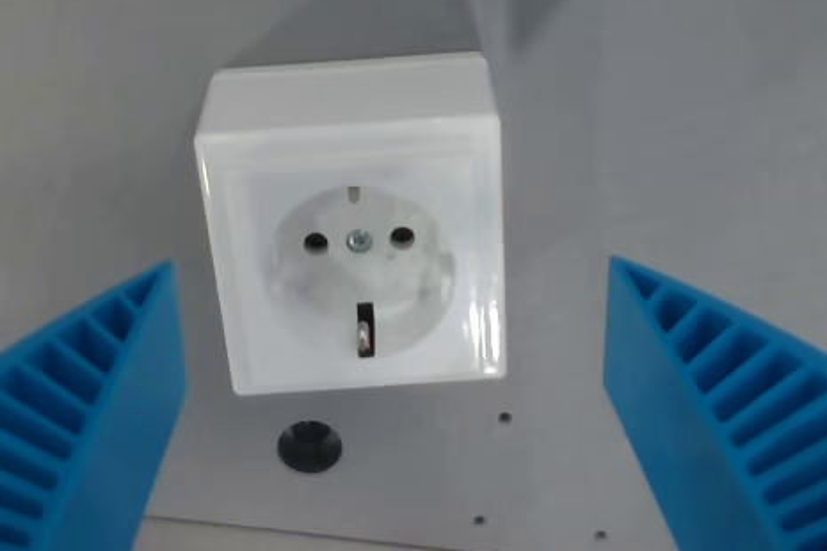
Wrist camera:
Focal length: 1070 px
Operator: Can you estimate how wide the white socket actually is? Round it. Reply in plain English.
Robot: Side to side, the width of the white socket is about 2 inches.
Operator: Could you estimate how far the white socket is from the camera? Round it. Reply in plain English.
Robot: The depth of the white socket is 8 inches.
